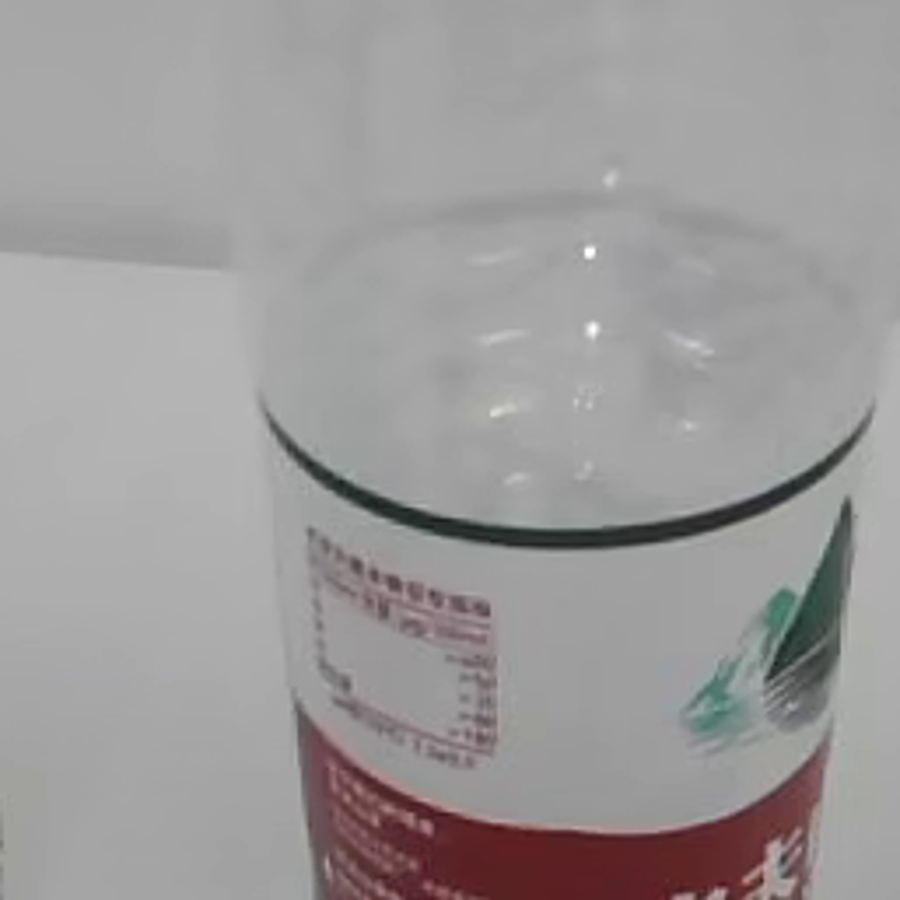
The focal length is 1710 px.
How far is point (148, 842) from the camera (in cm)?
28.9
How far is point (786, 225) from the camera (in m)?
0.426
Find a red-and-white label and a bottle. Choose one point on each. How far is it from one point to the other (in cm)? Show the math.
Red-and-white label: pixel (565, 744), depth ≈ 16.2 cm
Bottle: pixel (572, 89), depth ≈ 41.5 cm
Offset across the image ≈ 12.0 cm
Depth offset = 41.5 - 16.2 = 25.3 cm
Distance = √(offset across the image² + depth offset²) = √(12.0² + 25.3²) = 28.0 cm
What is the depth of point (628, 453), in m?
0.151
